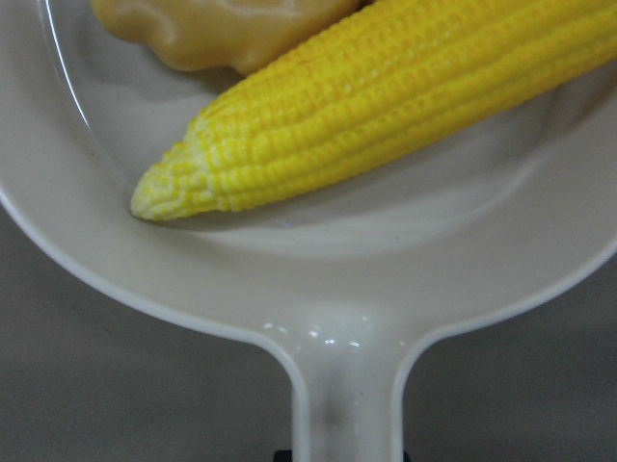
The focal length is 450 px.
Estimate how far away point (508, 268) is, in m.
0.147
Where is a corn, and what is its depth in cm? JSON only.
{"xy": [406, 72], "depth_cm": 13.5}
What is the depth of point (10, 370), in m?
0.181
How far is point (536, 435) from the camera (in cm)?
21.6
